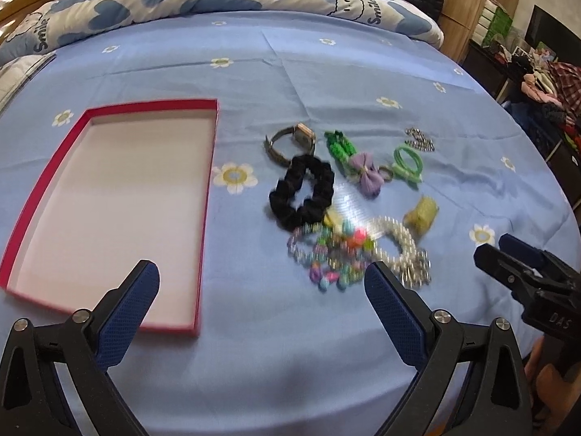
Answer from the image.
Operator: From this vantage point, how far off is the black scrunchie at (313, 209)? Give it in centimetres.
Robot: roughly 22.6 cm
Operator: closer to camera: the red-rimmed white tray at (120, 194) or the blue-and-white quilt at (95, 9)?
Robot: the red-rimmed white tray
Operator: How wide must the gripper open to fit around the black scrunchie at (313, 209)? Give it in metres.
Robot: roughly 0.053 m
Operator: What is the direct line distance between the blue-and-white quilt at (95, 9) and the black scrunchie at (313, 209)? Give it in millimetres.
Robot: roughly 903 mm
